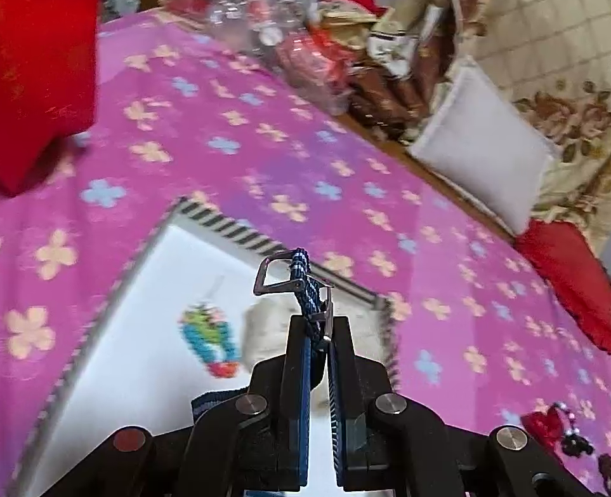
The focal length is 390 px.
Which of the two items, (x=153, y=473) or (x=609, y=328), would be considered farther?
(x=609, y=328)

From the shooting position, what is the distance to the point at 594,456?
41.4 cm

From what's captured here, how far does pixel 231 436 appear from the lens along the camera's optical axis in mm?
70

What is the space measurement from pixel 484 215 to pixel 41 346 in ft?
3.17

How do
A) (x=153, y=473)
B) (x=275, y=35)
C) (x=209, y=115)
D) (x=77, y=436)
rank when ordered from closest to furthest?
(x=153, y=473) < (x=77, y=436) < (x=209, y=115) < (x=275, y=35)

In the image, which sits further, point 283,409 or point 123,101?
point 123,101

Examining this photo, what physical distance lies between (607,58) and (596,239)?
0.56 m

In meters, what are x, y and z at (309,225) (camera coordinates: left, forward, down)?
(-0.005, 0.451, -0.026)

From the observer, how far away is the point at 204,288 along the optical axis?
31.3cm

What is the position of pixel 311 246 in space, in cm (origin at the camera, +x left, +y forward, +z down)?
(-0.6, 42.7, -0.2)

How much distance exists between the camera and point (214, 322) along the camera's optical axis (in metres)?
0.28

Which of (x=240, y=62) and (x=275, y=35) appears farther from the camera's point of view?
(x=275, y=35)

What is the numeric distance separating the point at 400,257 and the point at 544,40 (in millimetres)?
835

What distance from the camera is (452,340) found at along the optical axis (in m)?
0.44

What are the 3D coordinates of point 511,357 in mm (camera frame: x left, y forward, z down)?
(-287, 479, 155)

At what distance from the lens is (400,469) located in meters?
0.07

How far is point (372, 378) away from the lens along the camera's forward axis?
91 millimetres

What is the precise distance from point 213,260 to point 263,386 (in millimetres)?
260

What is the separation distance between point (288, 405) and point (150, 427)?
181 millimetres

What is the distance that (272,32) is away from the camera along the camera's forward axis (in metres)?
0.81

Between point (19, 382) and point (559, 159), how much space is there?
1.32 meters

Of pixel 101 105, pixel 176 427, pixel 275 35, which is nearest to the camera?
pixel 176 427

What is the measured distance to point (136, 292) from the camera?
276 mm
